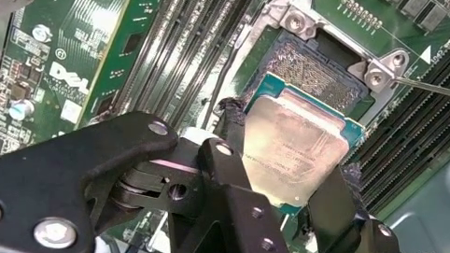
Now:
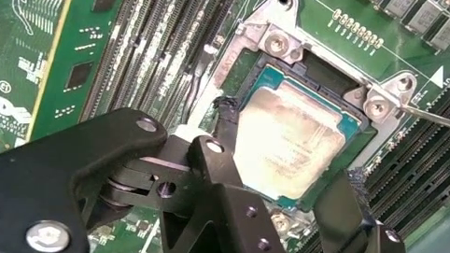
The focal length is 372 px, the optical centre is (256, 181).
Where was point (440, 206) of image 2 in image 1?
[426, 168]
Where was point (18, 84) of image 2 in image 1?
[72, 52]
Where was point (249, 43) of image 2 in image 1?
[272, 21]
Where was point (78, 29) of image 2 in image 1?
[138, 3]
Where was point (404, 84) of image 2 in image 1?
[398, 60]
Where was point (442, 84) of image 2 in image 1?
[429, 61]
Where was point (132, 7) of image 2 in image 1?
out of view
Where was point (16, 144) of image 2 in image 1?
[65, 105]
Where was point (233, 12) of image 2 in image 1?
out of view
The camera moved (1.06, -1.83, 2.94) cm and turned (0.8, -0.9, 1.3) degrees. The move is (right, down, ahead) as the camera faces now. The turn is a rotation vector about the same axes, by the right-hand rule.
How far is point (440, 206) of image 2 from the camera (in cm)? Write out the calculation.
Match in image 1: (426, 168)
Lens distortion: small
Corrected for the turn = (426, 168) rotated by (-0.8, 0.9, -1.3) degrees = (433, 169)
Disparity in y = 169 - 206 = -37 px
Pixels from centre = 169 - 181 = -12 px
Depth = (focal length × move down - pixels from centre × move ahead) / disparity = (372 × (-1.83) - (-12) × 2.94) / (-37) = (-680.76 - (-35.28)) / (-37) = -645.48 / (-37) = 17.4 cm
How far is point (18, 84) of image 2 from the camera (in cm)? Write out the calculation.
Match in image 1: (72, 52)
Lens distortion: small
Corrected for the turn = (72, 52) rotated by (-0.8, 0.9, -1.3) degrees = (77, 63)
Disparity in x = 77 - 18 = 59 px
Pixels from centre = 77 - 256 = -179 px
Depth = (focal length × move right - pixels from centre × move ahead) / disparity = (372 × 1.06 - (-179) × 2.94) / 59 = (394.32 - (-526.26)) / 59 = 920.58 / 59 = 15.6 cm
